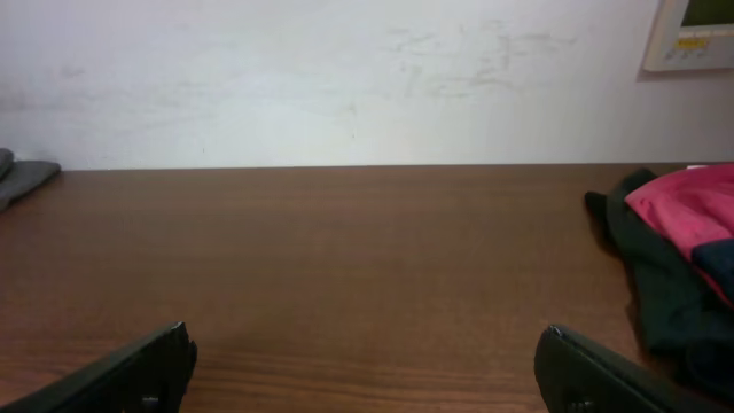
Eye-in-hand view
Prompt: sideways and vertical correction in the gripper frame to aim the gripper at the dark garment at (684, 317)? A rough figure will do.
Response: Right 0.26 m; down 0.13 m.

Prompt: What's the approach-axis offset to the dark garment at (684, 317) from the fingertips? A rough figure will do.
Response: 0.16 m.

